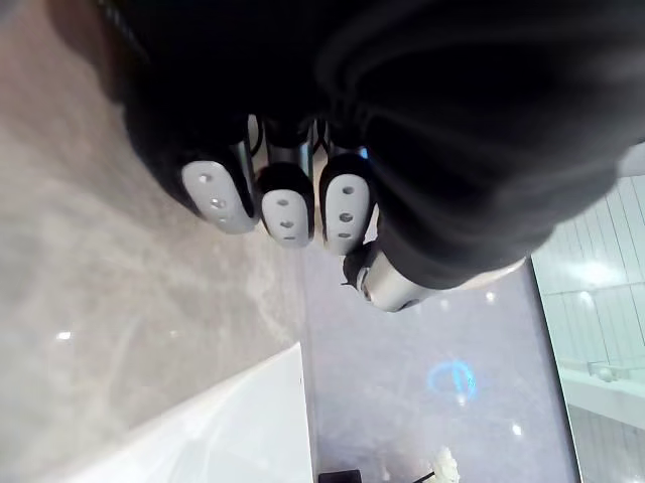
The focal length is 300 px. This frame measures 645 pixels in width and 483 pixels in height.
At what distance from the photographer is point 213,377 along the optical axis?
0.411ft

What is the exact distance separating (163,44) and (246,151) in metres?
0.029

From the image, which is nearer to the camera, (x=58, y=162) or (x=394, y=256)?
(x=58, y=162)

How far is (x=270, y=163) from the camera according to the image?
101 millimetres

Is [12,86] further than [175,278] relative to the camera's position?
No

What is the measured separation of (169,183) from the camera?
0.089 meters

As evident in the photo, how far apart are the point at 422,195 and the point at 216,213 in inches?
2.48

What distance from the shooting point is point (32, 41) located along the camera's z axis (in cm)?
6.0

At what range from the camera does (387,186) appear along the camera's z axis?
7.4 cm

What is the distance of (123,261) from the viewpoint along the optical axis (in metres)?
0.079

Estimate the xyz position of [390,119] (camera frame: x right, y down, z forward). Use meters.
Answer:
(0.013, -0.028, 0.065)

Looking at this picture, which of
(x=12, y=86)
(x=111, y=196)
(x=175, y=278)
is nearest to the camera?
(x=12, y=86)

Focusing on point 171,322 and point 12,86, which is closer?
point 12,86

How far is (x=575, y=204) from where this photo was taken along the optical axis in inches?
2.71

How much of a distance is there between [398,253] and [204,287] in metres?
0.080

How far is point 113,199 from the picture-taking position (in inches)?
3.04

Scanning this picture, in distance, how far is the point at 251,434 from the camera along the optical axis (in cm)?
16.3

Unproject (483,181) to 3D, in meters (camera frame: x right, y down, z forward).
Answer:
(0.031, -0.014, 0.063)

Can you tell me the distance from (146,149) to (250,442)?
14.9cm

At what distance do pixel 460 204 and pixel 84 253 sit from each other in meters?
0.083

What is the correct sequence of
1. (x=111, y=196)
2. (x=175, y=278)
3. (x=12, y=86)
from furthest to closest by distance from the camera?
1. (x=175, y=278)
2. (x=111, y=196)
3. (x=12, y=86)

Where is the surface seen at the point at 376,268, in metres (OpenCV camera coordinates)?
(0.015, 0.005, 0.099)
